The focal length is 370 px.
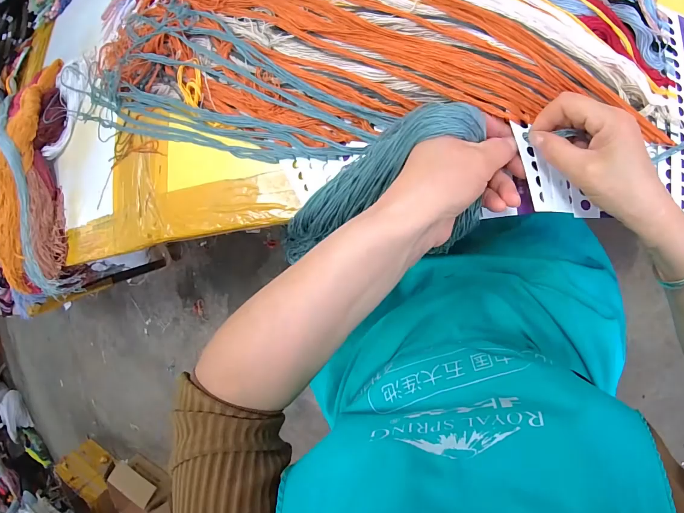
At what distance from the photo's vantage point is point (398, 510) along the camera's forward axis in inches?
6.10

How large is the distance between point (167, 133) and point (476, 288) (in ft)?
1.411

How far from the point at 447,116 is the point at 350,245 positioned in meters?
0.113

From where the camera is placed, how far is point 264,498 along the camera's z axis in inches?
8.53

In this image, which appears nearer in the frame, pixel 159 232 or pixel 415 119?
pixel 415 119

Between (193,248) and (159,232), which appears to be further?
(193,248)

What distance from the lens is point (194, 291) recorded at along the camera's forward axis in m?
1.314

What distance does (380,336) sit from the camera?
0.422m

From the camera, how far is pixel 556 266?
0.384 meters

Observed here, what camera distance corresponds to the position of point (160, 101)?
41.1 cm

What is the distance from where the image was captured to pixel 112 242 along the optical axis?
47.6 cm

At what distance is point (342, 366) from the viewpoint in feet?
1.490

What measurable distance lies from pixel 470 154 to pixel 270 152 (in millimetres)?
215

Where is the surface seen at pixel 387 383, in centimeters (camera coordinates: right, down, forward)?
(3.5, 10.3, 28.9)

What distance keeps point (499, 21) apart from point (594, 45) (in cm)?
8.9

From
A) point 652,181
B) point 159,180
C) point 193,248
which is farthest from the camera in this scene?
point 193,248

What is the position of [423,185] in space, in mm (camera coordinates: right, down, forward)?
(51, -46, 231)

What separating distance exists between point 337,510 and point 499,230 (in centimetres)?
37.0

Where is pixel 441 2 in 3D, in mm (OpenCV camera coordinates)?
(70, -228, 266)

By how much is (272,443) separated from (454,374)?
15.7 centimetres

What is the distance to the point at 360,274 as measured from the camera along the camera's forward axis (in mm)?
239

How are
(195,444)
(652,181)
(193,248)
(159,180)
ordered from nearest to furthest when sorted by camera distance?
(652,181) < (195,444) < (159,180) < (193,248)
